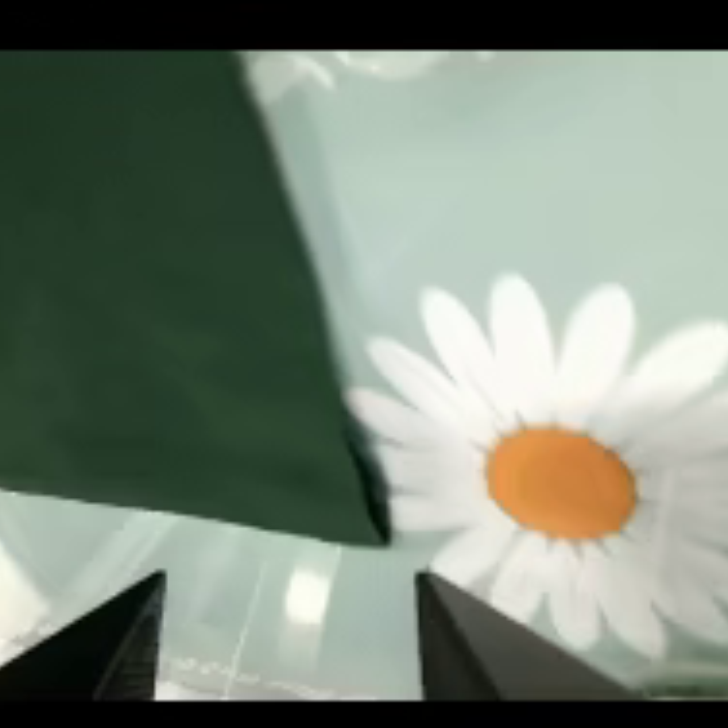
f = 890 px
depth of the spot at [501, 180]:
20 centimetres
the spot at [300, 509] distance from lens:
28 centimetres
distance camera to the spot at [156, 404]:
28 centimetres
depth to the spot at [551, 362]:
22 centimetres
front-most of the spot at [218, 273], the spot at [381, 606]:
the spot at [218, 273]
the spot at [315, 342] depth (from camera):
24 centimetres
